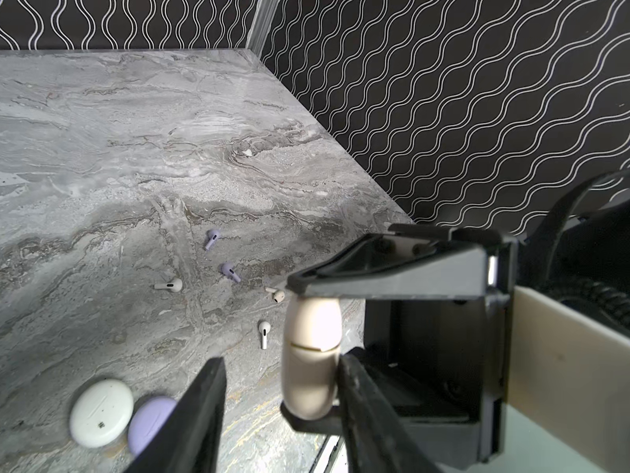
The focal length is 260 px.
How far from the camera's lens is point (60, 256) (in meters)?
0.27

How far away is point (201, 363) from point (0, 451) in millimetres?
166

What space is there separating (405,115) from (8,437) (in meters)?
0.79

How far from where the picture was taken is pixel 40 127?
1.063 ft

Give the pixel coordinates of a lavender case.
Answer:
(151, 418)

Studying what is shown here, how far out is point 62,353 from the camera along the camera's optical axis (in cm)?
24.2

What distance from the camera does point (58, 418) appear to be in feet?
0.73

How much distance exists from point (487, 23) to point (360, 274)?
639 millimetres

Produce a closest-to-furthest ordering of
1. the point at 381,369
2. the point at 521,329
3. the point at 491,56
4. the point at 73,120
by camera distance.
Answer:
the point at 521,329, the point at 381,369, the point at 73,120, the point at 491,56

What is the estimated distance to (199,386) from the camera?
7.6 centimetres

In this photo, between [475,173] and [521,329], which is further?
[475,173]

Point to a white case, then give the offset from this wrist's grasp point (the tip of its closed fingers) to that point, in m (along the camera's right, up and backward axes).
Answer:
[102,411], offset (-0.182, -0.104, -0.132)

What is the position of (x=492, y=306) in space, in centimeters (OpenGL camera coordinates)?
(7.4, -2.7, -12.4)

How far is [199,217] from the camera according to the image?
1.295ft

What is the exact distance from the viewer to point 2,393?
210 millimetres

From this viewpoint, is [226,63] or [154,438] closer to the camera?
[154,438]

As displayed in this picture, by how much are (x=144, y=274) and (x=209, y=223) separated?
117 millimetres

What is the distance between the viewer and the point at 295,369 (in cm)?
9.7

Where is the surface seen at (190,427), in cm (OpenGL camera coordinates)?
(-3.0, -4.3, -6.3)
